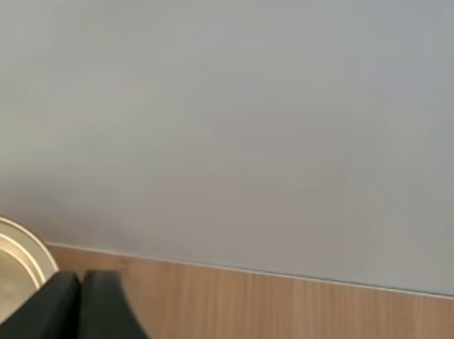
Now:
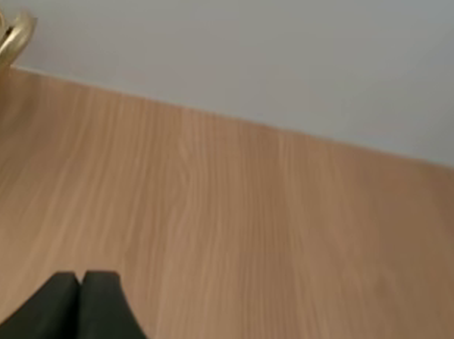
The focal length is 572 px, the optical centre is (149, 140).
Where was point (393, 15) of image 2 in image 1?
out of view
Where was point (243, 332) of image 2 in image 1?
out of view
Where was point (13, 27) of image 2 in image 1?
out of view
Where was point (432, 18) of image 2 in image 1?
out of view
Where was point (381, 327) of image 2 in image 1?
out of view
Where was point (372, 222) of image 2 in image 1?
out of view
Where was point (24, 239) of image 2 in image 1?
out of view
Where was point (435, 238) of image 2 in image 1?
out of view
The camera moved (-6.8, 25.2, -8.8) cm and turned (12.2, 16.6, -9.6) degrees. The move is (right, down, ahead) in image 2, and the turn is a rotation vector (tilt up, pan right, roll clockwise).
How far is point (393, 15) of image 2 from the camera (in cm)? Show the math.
In image 1: out of view, so can't triangulate
Depth ≈ 43.5 cm
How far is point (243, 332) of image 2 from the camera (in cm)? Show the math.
In image 1: out of view, so can't triangulate
Depth ≈ 30.2 cm
